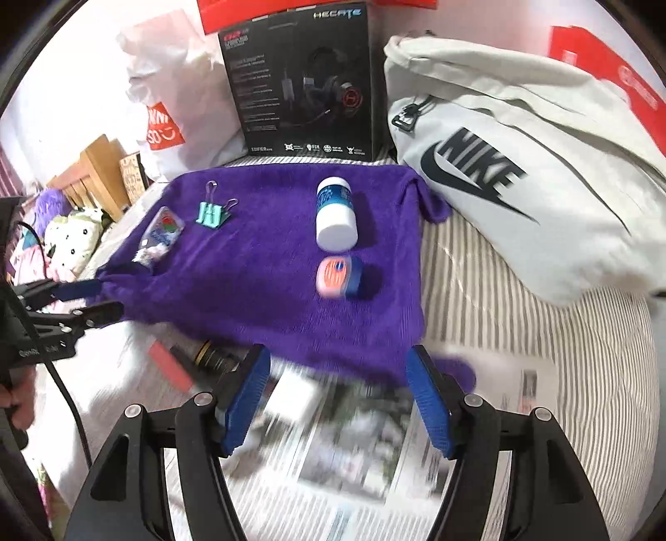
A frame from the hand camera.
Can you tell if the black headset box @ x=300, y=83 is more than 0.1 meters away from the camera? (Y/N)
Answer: Y
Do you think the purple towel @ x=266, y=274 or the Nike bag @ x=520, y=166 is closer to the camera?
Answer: The Nike bag
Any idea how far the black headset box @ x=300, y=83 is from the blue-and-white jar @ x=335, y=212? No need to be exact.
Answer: 0.21 meters
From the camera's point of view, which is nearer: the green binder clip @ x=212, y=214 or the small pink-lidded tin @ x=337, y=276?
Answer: The small pink-lidded tin
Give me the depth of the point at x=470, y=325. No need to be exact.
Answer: 0.19 meters
